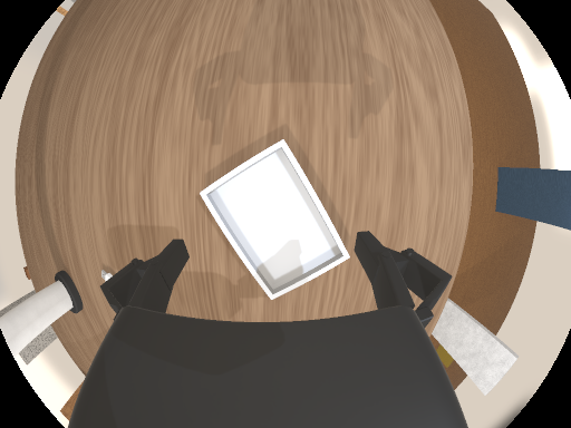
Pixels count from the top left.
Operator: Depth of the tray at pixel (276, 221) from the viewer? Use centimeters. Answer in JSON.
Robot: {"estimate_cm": 16.6}
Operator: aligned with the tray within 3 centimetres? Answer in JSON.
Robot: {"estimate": true}
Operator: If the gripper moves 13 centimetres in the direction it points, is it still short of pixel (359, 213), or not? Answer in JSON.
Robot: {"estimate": false}
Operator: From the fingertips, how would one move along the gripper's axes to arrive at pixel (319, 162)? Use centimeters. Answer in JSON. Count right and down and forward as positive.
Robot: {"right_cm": 4.2, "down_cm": -3.6, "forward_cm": 7.3}
